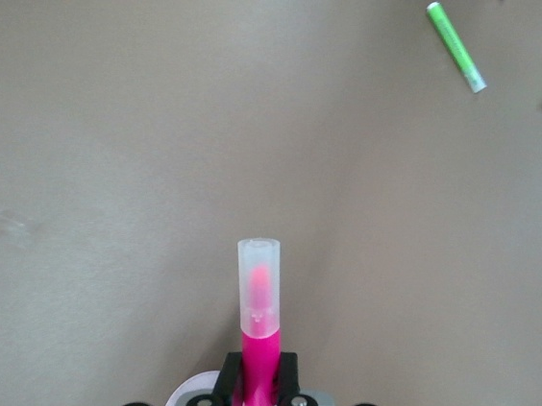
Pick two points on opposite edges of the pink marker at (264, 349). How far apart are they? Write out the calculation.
True size ≈ 1.5 cm
Edge pixels: (242, 349), (279, 349)
Size in pixels = 279 - 242 = 37 px
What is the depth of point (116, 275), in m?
0.302
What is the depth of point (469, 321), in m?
0.417
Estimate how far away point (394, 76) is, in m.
0.451
